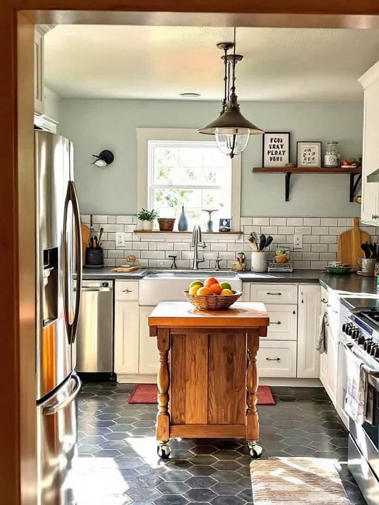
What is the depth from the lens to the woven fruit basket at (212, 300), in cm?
498.0
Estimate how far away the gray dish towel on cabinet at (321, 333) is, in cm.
641.0
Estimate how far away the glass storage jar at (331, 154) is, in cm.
738.7
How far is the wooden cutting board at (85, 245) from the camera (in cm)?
762.5
